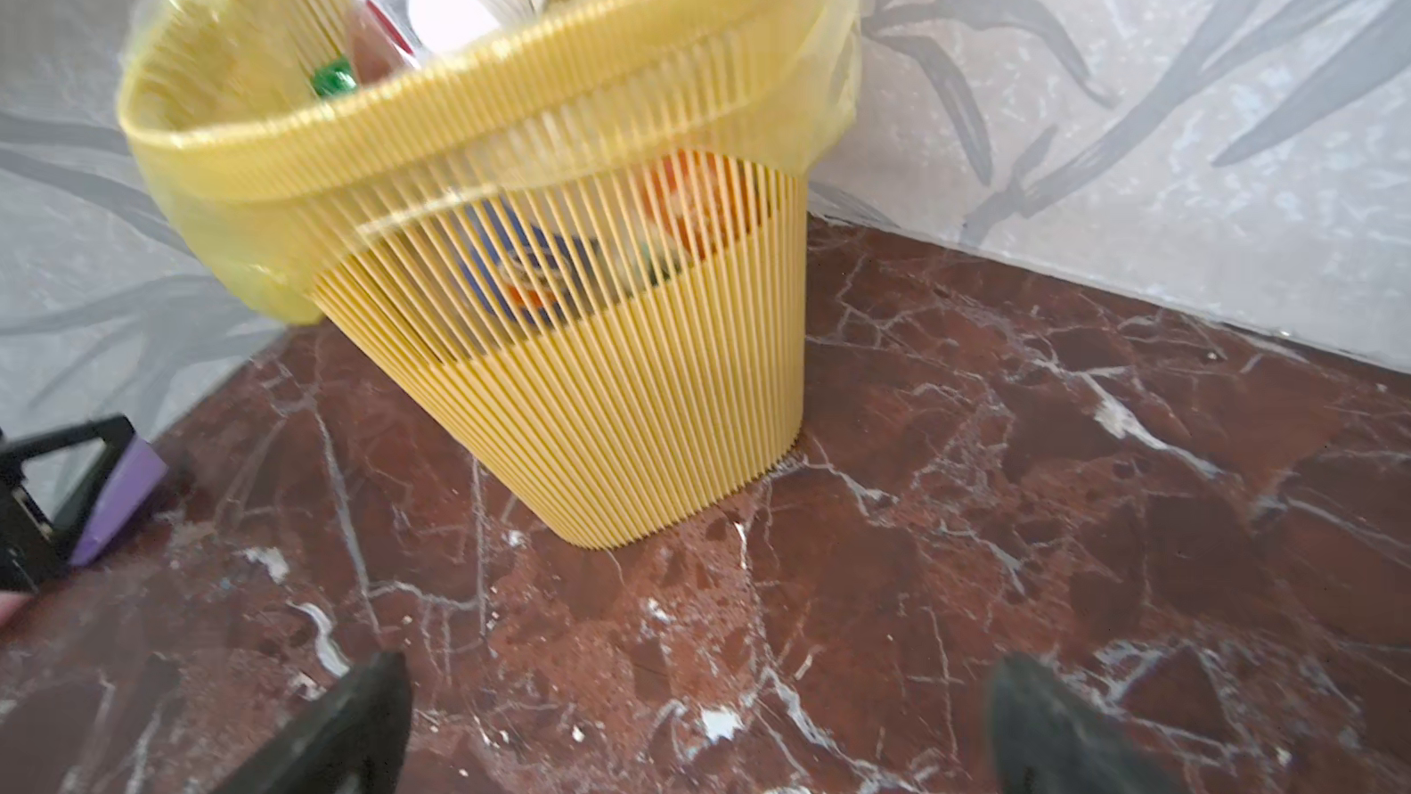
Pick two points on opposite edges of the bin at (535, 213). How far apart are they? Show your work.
Actual size ≈ 23.6 cm
Edge pixels: (231, 288), (852, 116)
Size in pixels = sqrt((852 - 231)^2 + (288 - 116)^2) = 644 px
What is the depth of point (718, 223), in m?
0.23
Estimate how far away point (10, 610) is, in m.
0.44
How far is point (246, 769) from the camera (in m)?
0.07
